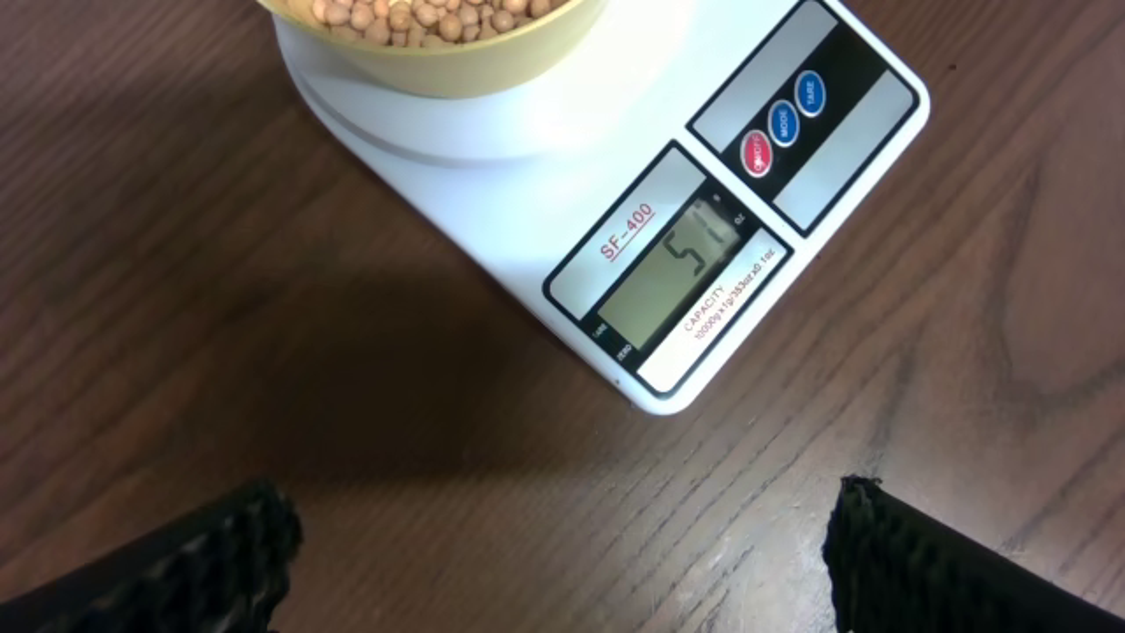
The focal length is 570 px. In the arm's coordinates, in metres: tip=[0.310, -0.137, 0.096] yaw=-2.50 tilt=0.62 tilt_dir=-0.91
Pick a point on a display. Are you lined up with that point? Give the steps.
Display: pixel (696, 245)
Going straight down, the gripper lands at: (569, 465)
Gap right in the picture ≈ 0.042 m
Gap up in the picture ≈ 0.072 m
Picture right, in the arm's axes = (cos(yaw), sin(yaw)) = (cos(-2.50), sin(-2.50)) = (-0.801, -0.598)
Picture up, in the arm's axes = (-sin(yaw), cos(yaw)) = (0.598, -0.801)
Move = gap right · picture right + gap up · picture up = 0.042 · (-0.801, -0.598) + 0.072 · (0.598, -0.801) = (0.009, -0.083) m
Target = tip + move = (0.310, -0.137) + (0.009, -0.083) = (0.319, -0.220) m
Distance to move = √(0.009² + (-0.083)²) = 0.083 m
Lined up (within 0.02 m)? 0.083 ≥ 0.02, so no
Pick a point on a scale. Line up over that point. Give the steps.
Scale: pixel (645, 183)
Going straight down, the gripper lands at: (569, 465)
Gap right in the picture ≈ 0.025 m
Gap up in the picture ≈ 0.092 m
Picture right, in the arm's axes = (cos(yaw), sin(yaw)) = (cos(-2.50), sin(-2.50)) = (-0.801, -0.598)
Picture up, in the arm's axes = (-sin(yaw), cos(yaw)) = (0.598, -0.801)
Move = gap right · picture right + gap up · picture up = 0.025 · (-0.801, -0.598) + 0.092 · (0.598, -0.801) = (0.035, -0.089) m
Target = tip + move = (0.310, -0.137) + (0.035, -0.089) = (0.345, -0.226) m
Distance to move = √(0.035² + (-0.089)²) = 0.096 m
Lined up before the move (within 0.02 m)? 0.096 ≥ 0.02, so no
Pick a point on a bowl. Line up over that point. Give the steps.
Bowl: pixel (475, 69)
Going straight down, the gripper lands at: (569, 465)
Gap right in the picture ≈ -0.025 m
Gap up in the picture ≈ 0.107 m
Picture right, in the arm's axes = (cos(yaw), sin(yaw)) = (cos(-2.50), sin(-2.50)) = (-0.801, -0.598)
Picture up, in the arm's axes = (-sin(yaw), cos(yaw)) = (0.598, -0.801)
Move = gap right · picture right + gap up · picture up = -0.025 · (-0.801, -0.598) + 0.107 · (0.598, -0.801) = (0.084, -0.071) m
Target = tip + move = (0.310, -0.137) + (0.084, -0.071) = (0.394, -0.208) m
Distance to move = √(0.084² + (-0.071)²) = 0.110 m
Lined up before the move (within 0.02 m)? 0.110 ≥ 0.02, so no
